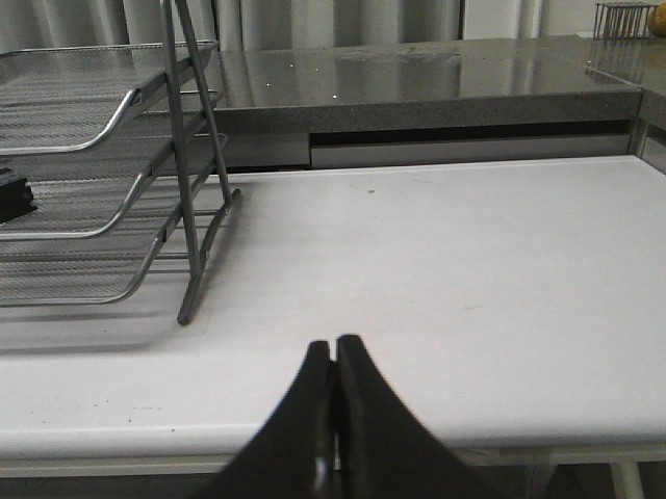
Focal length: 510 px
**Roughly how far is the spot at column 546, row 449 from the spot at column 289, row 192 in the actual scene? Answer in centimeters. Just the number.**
44.0

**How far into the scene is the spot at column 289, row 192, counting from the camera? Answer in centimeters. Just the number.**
67.5

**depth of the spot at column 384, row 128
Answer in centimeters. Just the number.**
71.5

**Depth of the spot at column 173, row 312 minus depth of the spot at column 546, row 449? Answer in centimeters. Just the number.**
12.3

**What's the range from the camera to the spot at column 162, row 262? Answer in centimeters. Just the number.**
53.1

